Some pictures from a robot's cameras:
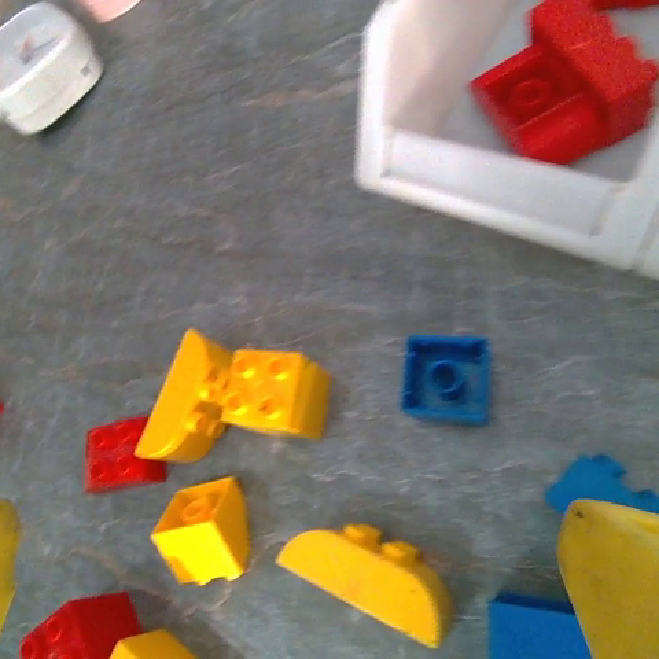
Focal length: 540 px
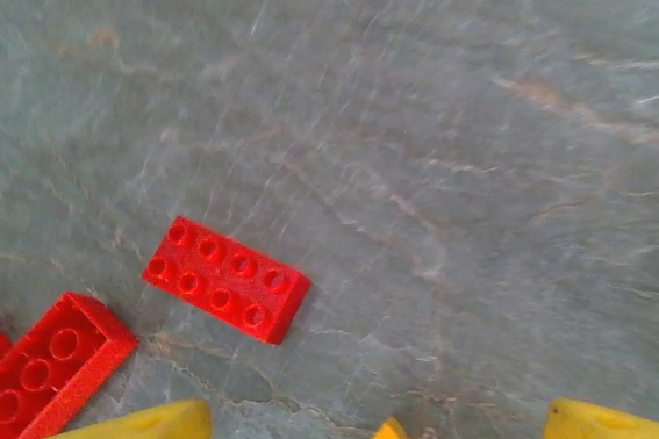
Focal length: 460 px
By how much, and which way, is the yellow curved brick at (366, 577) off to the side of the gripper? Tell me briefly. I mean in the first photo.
Close to 1 inch right.
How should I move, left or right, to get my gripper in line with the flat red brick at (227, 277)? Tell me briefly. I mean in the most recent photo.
Left for the flat red brick at (227, 277).
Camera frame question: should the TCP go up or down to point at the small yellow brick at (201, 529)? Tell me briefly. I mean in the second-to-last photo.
The gripper should go down.
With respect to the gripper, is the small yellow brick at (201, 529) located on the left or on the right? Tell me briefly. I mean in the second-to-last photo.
left
